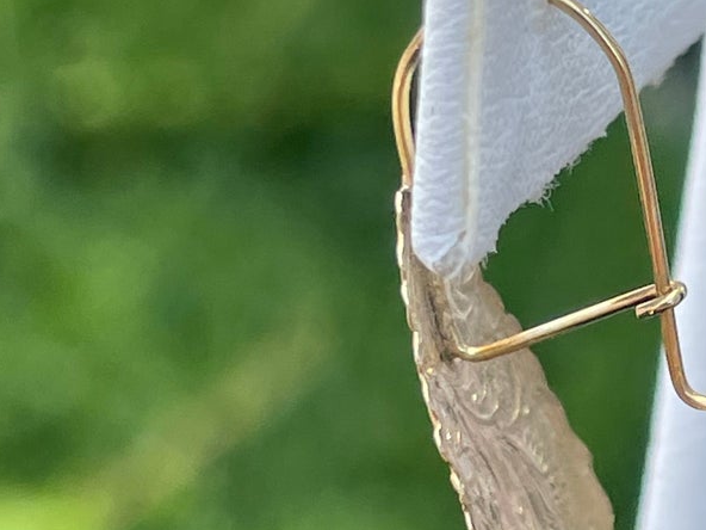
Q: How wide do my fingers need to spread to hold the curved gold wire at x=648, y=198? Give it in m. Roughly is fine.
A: Around 0.01 m
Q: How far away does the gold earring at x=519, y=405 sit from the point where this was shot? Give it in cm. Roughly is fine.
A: Around 16 cm
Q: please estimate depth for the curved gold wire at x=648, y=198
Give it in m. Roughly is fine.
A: Around 0.16 m
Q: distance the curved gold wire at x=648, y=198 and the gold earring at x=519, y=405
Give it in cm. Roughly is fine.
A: Around 1 cm
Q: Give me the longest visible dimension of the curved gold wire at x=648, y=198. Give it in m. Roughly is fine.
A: Around 0.02 m
